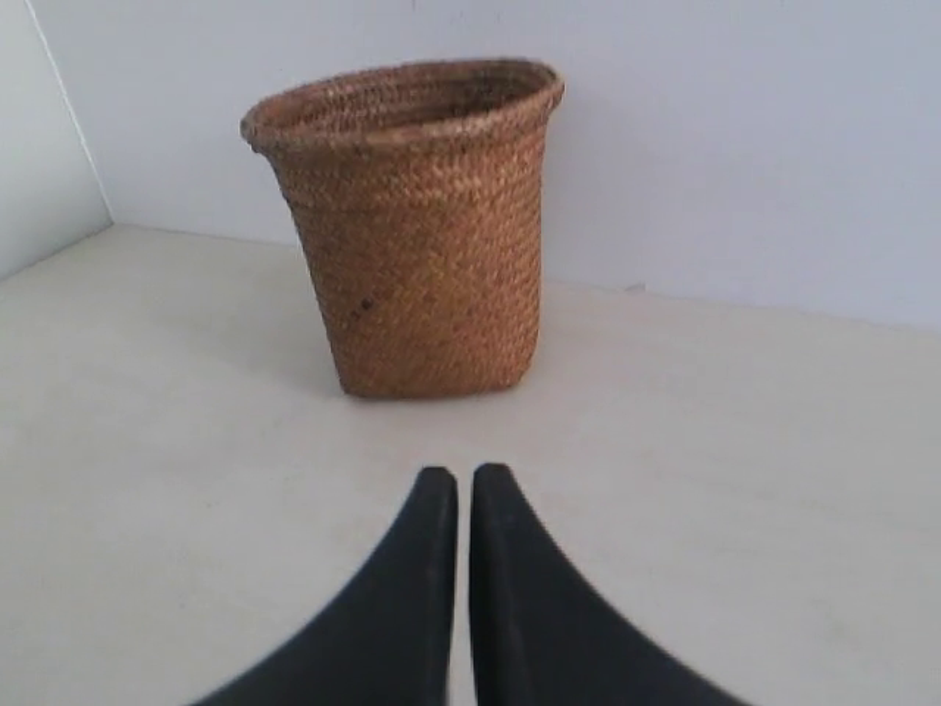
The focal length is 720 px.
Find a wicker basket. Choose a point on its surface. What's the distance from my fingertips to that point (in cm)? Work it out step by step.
Where the fingertips would meet: at (464, 516), depth ≈ 12.0 cm
Wicker basket: at (406, 165), depth ≈ 49.6 cm
Forward = object depth − fingertip depth = 49.6 − 12.0 = 37.6 cm
Right of the fingertips ≈ -4.2 cm
Down from the fingertips ≈ -14.0 cm
Distance = √(forward² + right² + down²) = √(37.6² + (-4.2)² + (-14.0)²) = 40.3 cm
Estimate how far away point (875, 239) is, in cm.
61.2
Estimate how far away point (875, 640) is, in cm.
39.6
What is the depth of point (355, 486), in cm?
55.3
